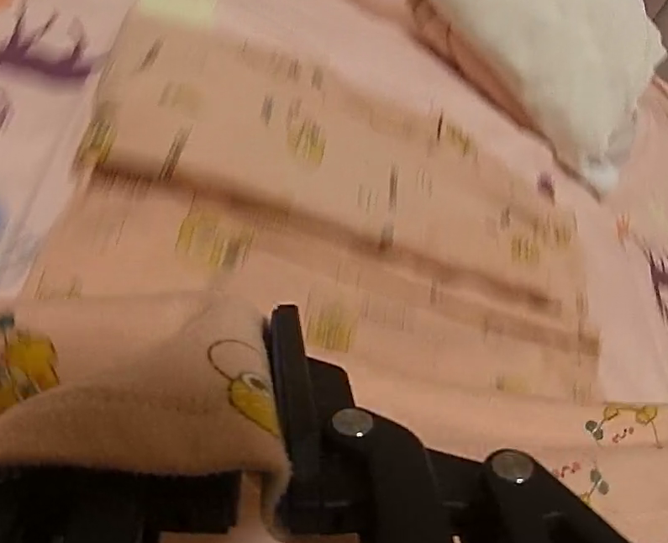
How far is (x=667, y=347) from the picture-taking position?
0.419 m

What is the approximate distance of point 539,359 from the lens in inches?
12.08

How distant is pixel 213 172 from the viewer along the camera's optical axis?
10.24 inches

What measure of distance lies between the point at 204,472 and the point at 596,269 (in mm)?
427

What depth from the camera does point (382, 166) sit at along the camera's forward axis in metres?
0.339

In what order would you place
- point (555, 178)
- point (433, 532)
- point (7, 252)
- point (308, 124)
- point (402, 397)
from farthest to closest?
point (555, 178) → point (308, 124) → point (402, 397) → point (7, 252) → point (433, 532)

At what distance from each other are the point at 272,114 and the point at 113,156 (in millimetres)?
115

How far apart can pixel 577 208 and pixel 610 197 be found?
84 mm

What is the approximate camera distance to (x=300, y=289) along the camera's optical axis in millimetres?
250

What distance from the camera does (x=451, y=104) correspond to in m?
0.434

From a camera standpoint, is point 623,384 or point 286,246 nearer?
point 286,246

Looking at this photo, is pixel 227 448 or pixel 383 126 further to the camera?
pixel 383 126

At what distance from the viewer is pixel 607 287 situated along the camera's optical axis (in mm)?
411

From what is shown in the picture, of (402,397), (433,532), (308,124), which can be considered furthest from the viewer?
(308,124)

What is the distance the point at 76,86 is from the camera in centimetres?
25.6

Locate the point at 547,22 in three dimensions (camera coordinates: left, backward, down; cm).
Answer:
(-21.5, -42.8, -22.9)

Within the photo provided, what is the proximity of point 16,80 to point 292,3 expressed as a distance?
25.9 cm

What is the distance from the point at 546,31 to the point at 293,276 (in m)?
0.367

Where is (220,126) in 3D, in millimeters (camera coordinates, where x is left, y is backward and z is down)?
(65, -284, -83)

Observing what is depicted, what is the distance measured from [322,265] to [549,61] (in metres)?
0.333

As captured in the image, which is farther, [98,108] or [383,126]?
[383,126]

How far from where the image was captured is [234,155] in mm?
276

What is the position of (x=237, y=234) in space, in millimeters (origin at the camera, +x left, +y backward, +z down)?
(47, -249, -18)
